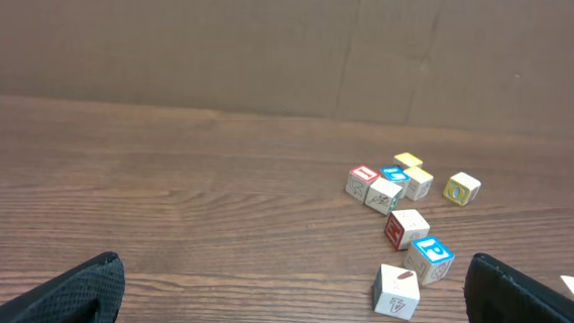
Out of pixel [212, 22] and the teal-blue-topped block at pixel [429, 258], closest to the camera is the teal-blue-topped block at pixel [429, 258].
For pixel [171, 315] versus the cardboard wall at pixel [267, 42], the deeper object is the cardboard wall at pixel [267, 42].
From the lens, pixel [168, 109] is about 58 centimeters away.
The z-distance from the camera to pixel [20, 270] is 27 centimeters.
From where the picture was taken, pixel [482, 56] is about 59 centimeters away.
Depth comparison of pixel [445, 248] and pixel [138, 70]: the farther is pixel [138, 70].
